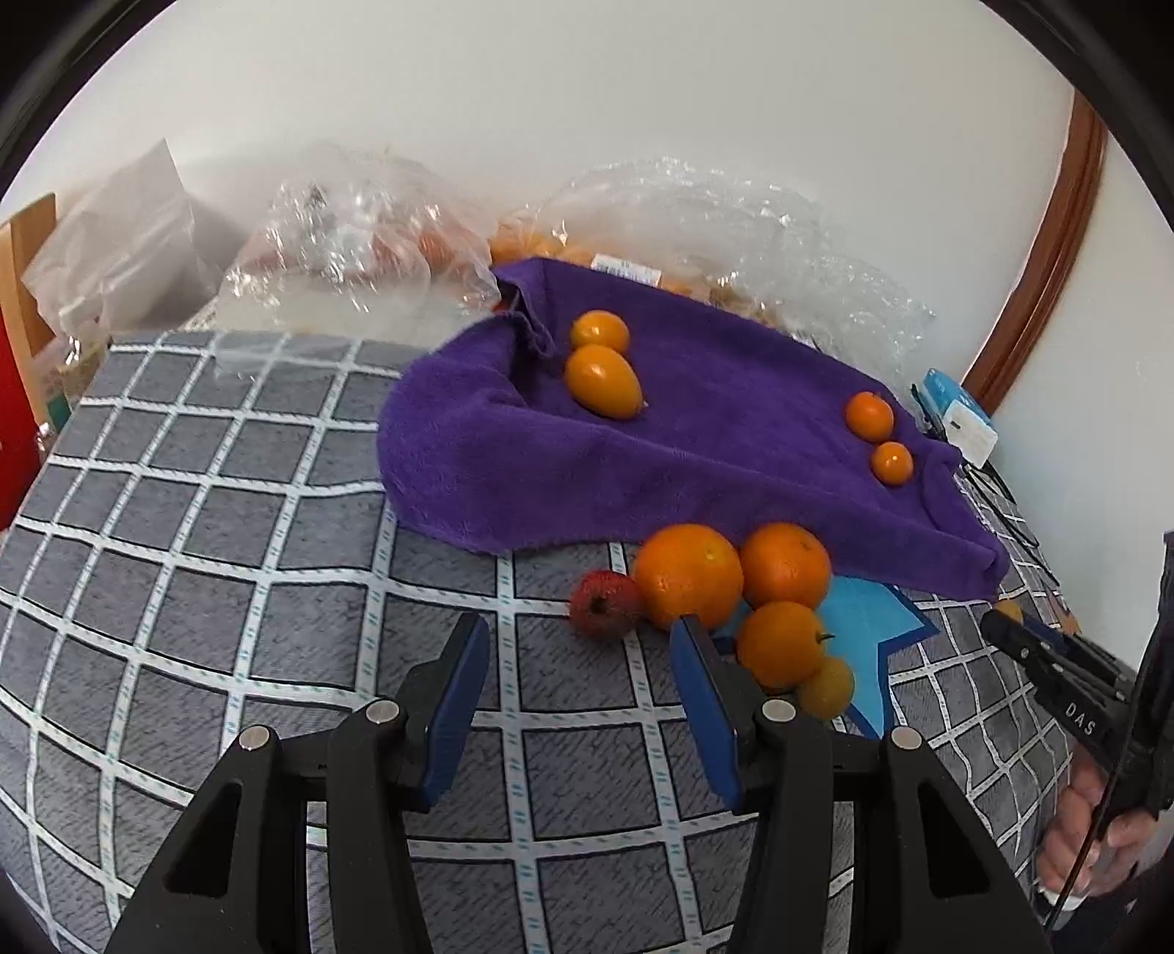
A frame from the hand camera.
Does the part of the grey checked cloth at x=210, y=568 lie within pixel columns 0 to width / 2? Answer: Yes.
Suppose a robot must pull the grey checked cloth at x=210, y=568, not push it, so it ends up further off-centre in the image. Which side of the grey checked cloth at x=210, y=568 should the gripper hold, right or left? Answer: Left.
